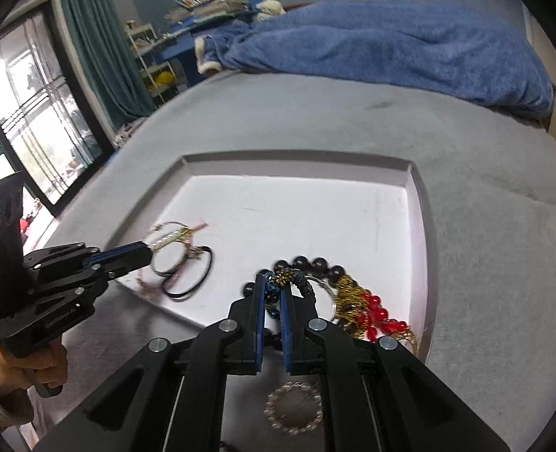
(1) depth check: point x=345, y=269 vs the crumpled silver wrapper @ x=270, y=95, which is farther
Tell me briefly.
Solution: The camera can't see the crumpled silver wrapper from here.
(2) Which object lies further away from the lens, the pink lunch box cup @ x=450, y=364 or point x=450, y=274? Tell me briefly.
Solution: I can't find the pink lunch box cup in this picture.
